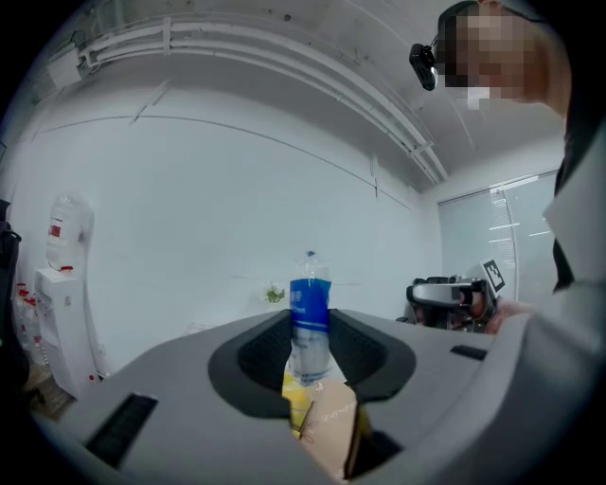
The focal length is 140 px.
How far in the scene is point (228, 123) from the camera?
863mm

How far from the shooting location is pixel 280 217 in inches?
38.16

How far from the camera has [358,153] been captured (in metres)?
1.471

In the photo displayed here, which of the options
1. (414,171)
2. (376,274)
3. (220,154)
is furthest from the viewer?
(414,171)

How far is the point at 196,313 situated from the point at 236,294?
0.269m

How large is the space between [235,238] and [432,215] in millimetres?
2759

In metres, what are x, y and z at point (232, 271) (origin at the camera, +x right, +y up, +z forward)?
(-0.431, -0.181, 0.796)

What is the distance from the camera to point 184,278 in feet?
2.194

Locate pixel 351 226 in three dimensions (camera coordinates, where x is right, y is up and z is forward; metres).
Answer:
(0.424, 0.129, 1.241)

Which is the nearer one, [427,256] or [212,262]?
[212,262]

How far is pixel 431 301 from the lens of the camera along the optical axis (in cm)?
14.7

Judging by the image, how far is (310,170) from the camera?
1.124m

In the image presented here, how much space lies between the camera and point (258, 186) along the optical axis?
3.030 feet

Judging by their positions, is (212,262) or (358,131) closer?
(212,262)

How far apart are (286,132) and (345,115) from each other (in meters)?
1.132

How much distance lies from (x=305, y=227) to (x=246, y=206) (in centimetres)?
43.3

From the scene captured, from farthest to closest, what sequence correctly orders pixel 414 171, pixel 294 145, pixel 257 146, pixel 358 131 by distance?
pixel 414 171 > pixel 358 131 > pixel 294 145 > pixel 257 146

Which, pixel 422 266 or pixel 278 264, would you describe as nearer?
pixel 278 264

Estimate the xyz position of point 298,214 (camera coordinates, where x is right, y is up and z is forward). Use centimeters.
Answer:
(-4.1, 19.5, 103.0)

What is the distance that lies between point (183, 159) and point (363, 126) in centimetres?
223.7

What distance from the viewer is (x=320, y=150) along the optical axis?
121.1cm

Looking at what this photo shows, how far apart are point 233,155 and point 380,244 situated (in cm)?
153.7

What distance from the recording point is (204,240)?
75.0 cm
